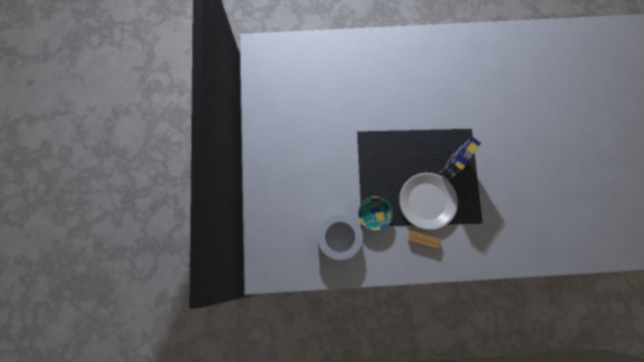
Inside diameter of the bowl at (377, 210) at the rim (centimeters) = 8.5
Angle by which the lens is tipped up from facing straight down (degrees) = 13
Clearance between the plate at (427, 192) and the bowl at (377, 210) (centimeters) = 2.9
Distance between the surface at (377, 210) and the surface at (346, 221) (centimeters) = 10.0
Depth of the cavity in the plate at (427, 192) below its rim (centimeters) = 1.3
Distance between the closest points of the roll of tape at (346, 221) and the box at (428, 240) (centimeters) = 12.1
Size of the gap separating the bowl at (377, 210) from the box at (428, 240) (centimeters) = 5.9
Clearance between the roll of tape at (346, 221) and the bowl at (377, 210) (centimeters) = 0.9
